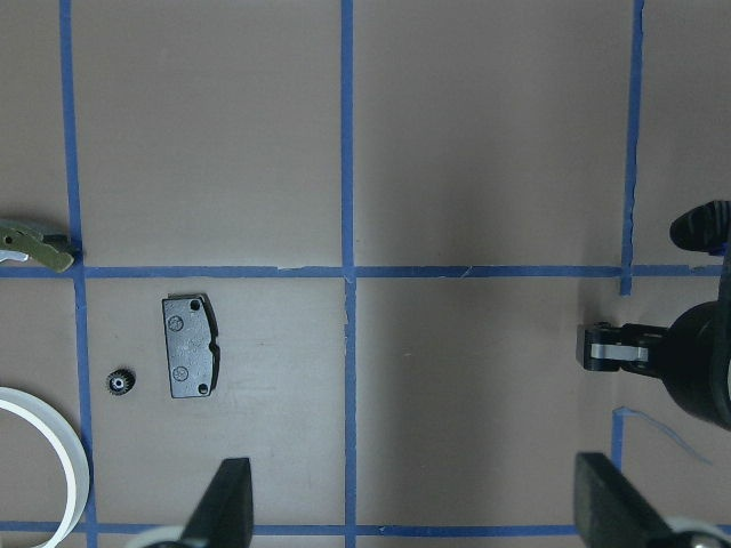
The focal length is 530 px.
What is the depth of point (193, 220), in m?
0.46
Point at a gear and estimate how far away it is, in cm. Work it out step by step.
Location: (120, 381)
Edges: (106, 386), (133, 377)
Apparent size = √((133 − 106)² + (386 − 377)²) = 28 px
Actual size ≈ 2.4 cm
Distance = focal length × actual size ÷ apparent size = 530 × 2.4 ÷ 28 = 45.4 cm
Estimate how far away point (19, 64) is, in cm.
45.2
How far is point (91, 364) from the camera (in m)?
0.48
